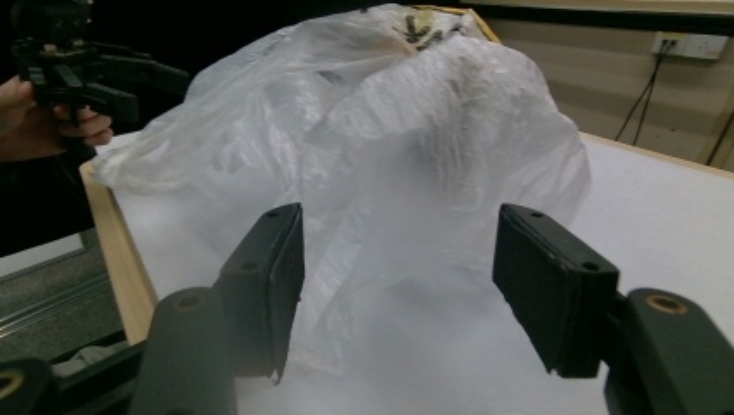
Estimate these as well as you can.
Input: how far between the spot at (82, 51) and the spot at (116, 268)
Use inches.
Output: 8.0 in.
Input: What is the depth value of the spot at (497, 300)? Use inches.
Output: 10.2 in.
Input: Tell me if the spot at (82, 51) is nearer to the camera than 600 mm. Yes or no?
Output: Yes.
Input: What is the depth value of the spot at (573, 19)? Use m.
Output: 1.058 m.
